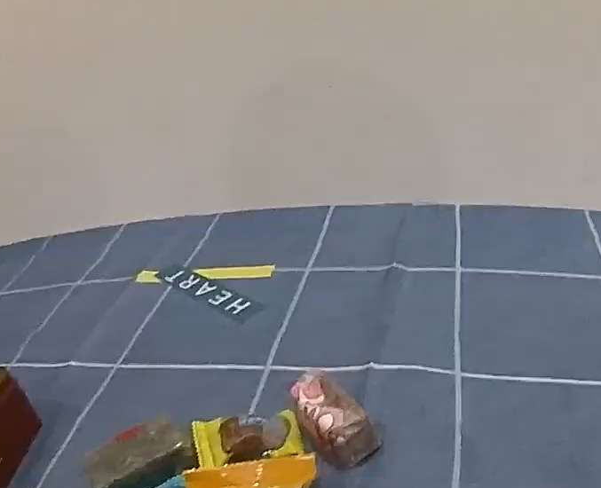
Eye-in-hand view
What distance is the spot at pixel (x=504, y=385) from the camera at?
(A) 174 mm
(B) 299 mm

B

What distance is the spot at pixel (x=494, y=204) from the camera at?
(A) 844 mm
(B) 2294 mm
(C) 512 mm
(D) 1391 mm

C

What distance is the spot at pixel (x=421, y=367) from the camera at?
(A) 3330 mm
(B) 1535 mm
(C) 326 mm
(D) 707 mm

C

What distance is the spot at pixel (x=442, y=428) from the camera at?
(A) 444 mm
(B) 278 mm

B

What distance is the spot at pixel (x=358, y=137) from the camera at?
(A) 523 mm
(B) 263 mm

A

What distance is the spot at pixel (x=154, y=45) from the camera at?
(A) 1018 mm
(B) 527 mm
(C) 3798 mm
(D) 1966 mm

B

